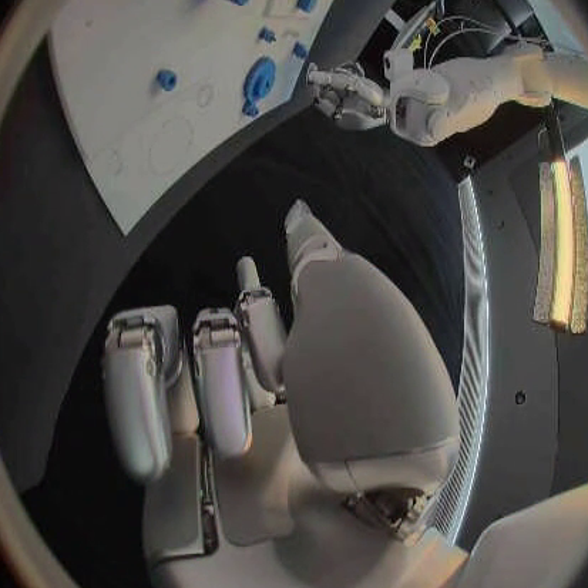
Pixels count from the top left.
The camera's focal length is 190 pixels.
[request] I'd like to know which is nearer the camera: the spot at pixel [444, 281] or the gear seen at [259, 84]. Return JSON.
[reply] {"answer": "gear seen at [259, 84]"}
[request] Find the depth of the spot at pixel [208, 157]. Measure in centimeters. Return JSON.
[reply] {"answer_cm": 28.3}
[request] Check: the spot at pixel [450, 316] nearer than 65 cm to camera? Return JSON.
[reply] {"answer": false}
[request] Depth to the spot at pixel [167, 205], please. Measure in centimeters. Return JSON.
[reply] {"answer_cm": 25.5}
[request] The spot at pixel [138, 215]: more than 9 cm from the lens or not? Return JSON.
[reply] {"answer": true}
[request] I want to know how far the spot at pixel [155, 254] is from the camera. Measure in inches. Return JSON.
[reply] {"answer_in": 10.5}
